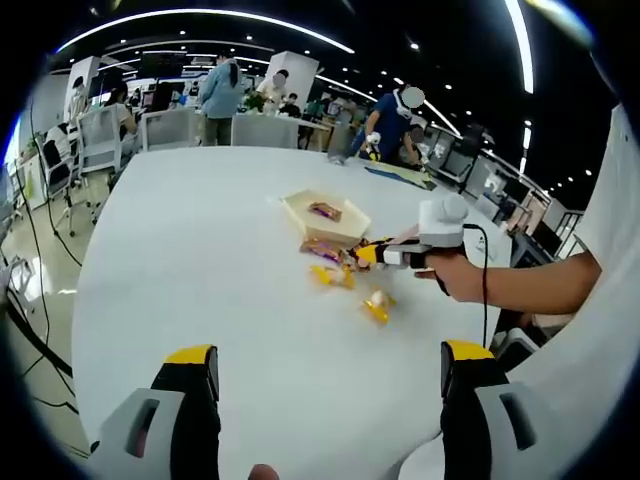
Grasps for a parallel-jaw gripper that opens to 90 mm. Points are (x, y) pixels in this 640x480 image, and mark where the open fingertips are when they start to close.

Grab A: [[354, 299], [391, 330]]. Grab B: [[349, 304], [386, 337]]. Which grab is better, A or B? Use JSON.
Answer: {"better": "A", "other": "misses"}

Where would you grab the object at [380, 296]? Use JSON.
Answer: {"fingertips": [[358, 297], [394, 322]]}

